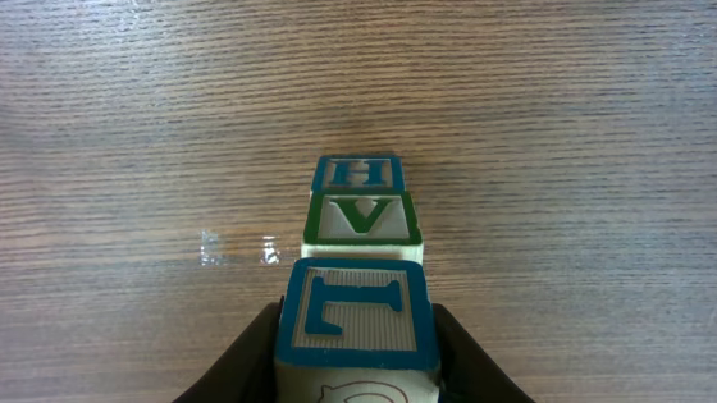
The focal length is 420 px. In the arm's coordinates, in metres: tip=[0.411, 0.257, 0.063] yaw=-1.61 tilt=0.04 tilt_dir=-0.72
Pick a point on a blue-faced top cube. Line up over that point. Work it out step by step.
Blue-faced top cube: at (362, 172)
Going straight down, the gripper lands at: (354, 188)
Gap right in the image ~ 0.002 m
Gap up in the image ~ 0.017 m
Image right, in the arm's axes = (cos(yaw), sin(yaw)) = (cos(-1.61), sin(-1.61)) = (-0.039, -0.999)
Image up, in the arm's axes = (-sin(yaw), cos(yaw)) = (0.999, -0.039)
Move = gap right * image right + gap up * image up = 0.002 * (-0.039, -0.999) + 0.017 * (0.999, -0.039) = (0.017, -0.003) m
Goal = tip + move = (0.411, 0.257) + (0.017, -0.003) = (0.428, 0.254) m
Distance to move = sqrt(0.017**2 + (-0.003)**2) = 0.017 m
Lined up already (within 0.02 m)? 0.017 < 0.02, so yes
